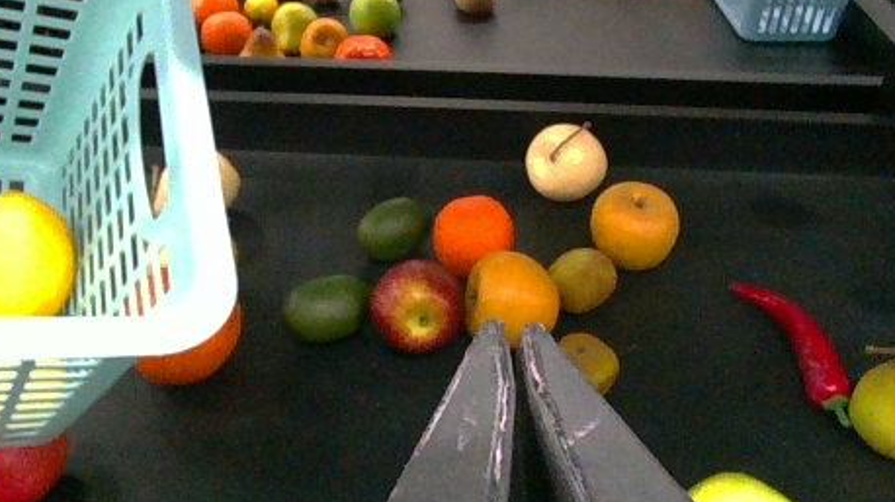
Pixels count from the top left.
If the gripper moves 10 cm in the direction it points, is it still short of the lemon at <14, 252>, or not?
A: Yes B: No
A
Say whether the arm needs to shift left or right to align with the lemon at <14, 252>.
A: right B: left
B
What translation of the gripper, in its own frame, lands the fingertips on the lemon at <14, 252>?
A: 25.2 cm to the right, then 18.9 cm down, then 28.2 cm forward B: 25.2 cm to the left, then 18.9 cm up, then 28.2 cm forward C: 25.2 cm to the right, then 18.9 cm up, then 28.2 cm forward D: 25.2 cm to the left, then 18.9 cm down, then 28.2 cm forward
D
